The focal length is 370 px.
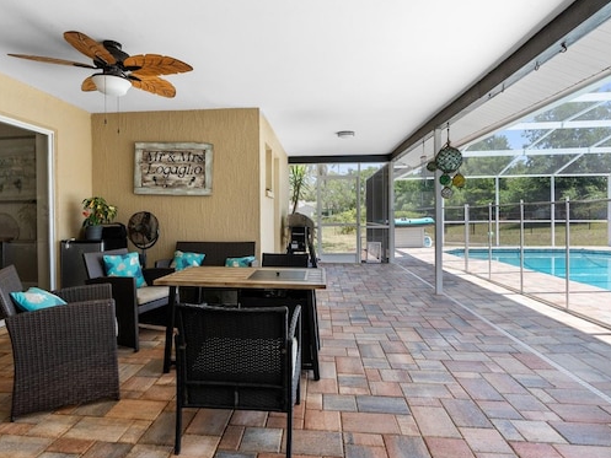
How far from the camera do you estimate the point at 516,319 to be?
3.98 metres

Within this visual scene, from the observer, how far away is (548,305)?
4595 mm

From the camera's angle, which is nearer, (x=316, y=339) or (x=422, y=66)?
(x=316, y=339)

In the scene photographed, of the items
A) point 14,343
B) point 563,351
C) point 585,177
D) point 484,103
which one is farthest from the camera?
point 585,177

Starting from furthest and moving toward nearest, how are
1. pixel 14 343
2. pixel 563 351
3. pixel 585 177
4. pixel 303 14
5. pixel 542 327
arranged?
pixel 585 177 → pixel 542 327 → pixel 563 351 → pixel 303 14 → pixel 14 343

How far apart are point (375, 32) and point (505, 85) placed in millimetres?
1489

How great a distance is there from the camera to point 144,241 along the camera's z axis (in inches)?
178

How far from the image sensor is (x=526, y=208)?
17.3ft

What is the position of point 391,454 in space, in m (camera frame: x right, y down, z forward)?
(0.39, 1.04, 1.78)

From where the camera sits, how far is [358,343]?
3.24 meters

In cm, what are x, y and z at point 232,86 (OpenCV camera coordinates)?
(-77, -150, 380)

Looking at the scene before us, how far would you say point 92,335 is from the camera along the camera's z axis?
2122 millimetres

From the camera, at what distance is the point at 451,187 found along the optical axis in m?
5.23

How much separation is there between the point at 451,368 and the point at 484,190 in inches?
327

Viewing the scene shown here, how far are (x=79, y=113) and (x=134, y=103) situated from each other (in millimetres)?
818

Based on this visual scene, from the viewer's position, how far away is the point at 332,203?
27.2ft

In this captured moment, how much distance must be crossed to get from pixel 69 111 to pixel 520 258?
6.20m

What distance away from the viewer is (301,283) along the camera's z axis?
2.25 meters

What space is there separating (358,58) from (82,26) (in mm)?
2120

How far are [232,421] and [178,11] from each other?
2530mm

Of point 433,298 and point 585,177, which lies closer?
point 433,298

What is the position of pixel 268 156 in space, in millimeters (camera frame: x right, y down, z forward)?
(-589, -1139, 5727)

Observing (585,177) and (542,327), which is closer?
(542,327)
